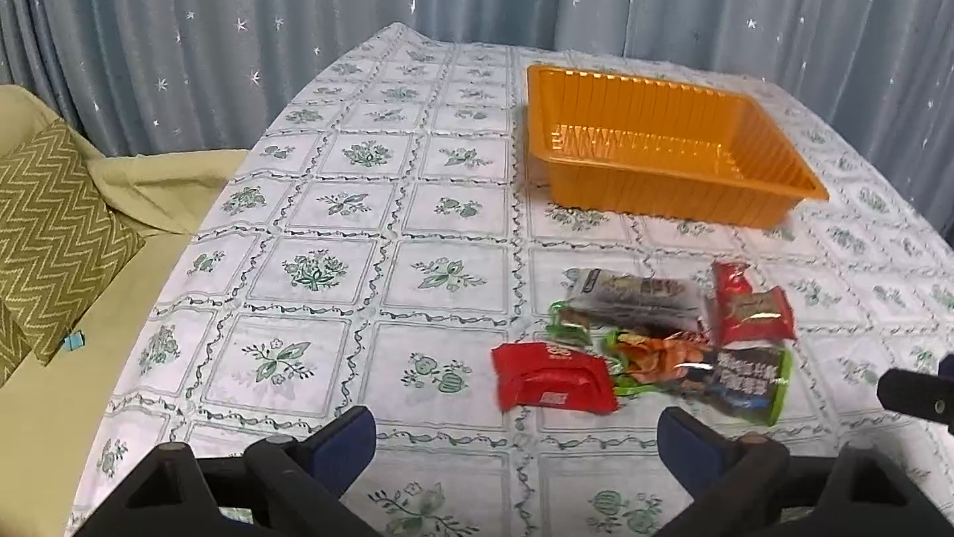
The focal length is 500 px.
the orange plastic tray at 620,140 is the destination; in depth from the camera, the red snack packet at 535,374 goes farther
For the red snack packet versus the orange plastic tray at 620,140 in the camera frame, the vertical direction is down.
